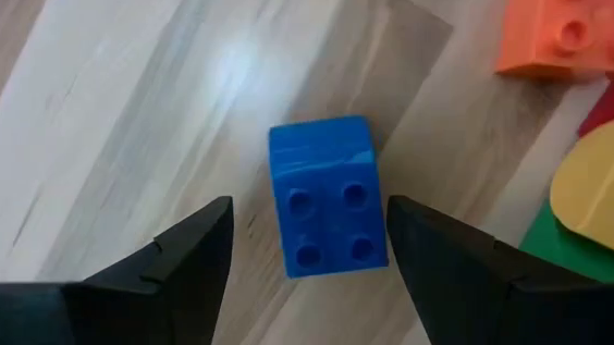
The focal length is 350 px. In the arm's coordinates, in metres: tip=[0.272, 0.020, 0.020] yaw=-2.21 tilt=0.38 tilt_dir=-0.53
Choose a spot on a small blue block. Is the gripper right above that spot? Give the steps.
Small blue block: at (321, 149)
Going straight down, the gripper lands at: (310, 213)
Gap right in the picture ≈ 0.003 m
Gap up in the picture ≈ 0.020 m
Picture right, in the arm's axes = (cos(yaw), sin(yaw)) = (cos(-2.21), sin(-2.21)) = (-0.597, -0.803)
Picture up, in the arm's axes = (-sin(yaw), cos(yaw)) = (0.803, -0.597)
Move = gap right × picture right + gap up × picture up = 0.003 × (-0.597, -0.803) + 0.020 × (0.803, -0.597) = (0.014, -0.014) m
Target = tip + move = (0.272, 0.020) + (0.014, -0.014) = (0.286, 0.006) m
Length of the move = √(0.014² + (-0.014)²) = 0.01980 m
Lined up (within 0.02 m)? 0.01980 < 0.02, so yes
